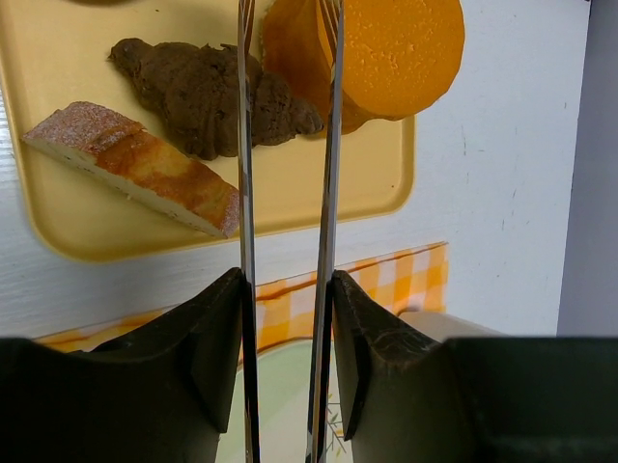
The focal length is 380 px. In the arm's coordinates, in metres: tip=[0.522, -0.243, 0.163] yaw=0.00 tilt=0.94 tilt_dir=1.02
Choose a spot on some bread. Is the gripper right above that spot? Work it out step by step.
Bread: pixel (87, 135)
Going straight down, the gripper lands at: (181, 239)
Gap right in the picture: about -0.061 m
Gap up in the picture: about 0.057 m
Picture right, in the arm's axes = (cos(yaw), sin(yaw)) = (cos(0.00), sin(0.00)) = (1.000, 0.000)
Picture up, in the arm's axes = (-sin(yaw), cos(yaw)) = (0.000, 1.000)
Move = gap right * picture right + gap up * picture up = -0.061 * (1.000, 0.000) + 0.057 * (0.000, 1.000) = (-0.061, 0.057) m
Target = tip + move = (0.522, -0.243) + (-0.061, 0.057) = (0.461, -0.186) m
Distance to move = sqrt((-0.061)^2 + 0.057^2) = 0.083 m
Lined up (within 0.02 m)? 0.083 >= 0.02, so no
